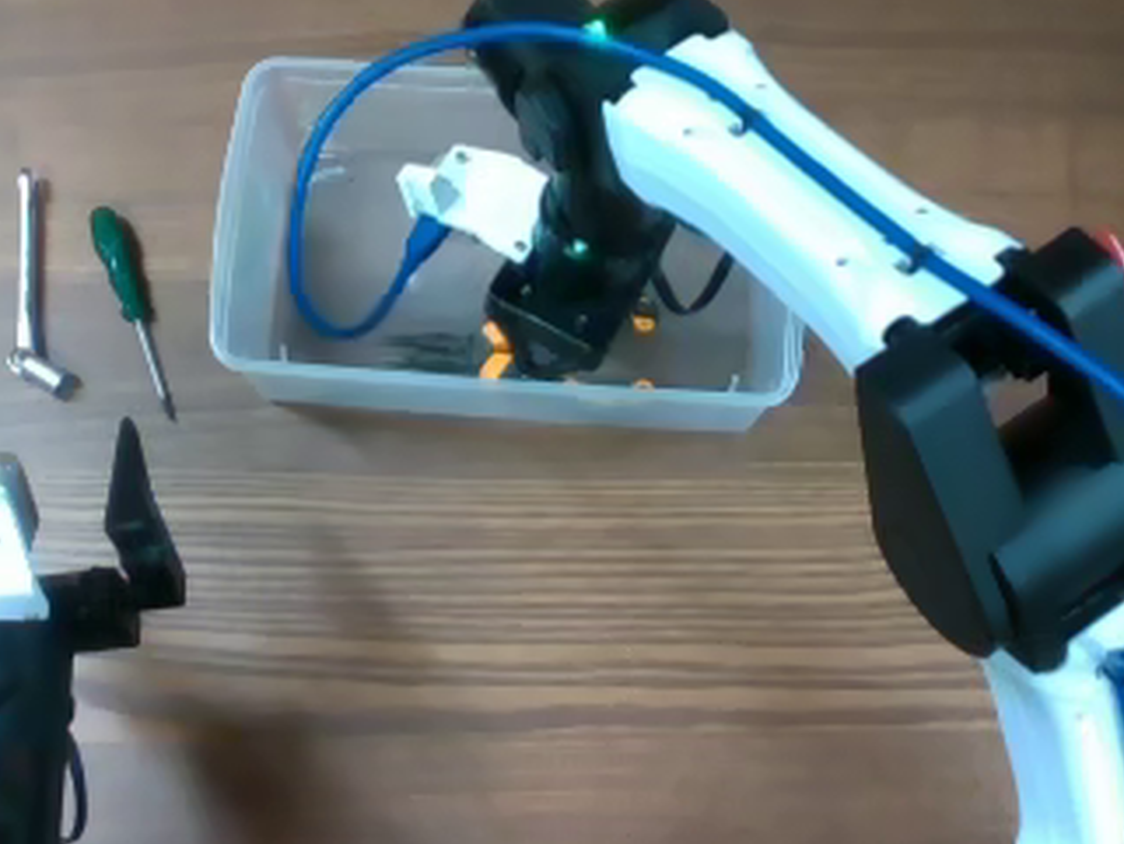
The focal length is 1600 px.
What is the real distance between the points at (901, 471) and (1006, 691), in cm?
13.5
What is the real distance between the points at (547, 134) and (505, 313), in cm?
15.1
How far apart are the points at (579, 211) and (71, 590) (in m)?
0.283
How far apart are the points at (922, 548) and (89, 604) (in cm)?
35.8
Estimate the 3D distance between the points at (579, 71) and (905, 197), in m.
0.148
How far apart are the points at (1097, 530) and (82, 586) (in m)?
0.411
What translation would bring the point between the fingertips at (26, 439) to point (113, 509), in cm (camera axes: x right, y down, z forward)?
5.6, 2.8, -5.6
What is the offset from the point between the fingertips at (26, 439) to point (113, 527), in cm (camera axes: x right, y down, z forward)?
5.8, 3.5, -6.4
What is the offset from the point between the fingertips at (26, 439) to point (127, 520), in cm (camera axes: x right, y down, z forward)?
6.4, 3.2, -6.2
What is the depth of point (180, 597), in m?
0.742
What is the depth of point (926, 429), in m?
0.499
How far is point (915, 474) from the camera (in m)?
0.514
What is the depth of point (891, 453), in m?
0.523
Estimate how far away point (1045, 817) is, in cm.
65.4
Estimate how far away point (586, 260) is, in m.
0.770
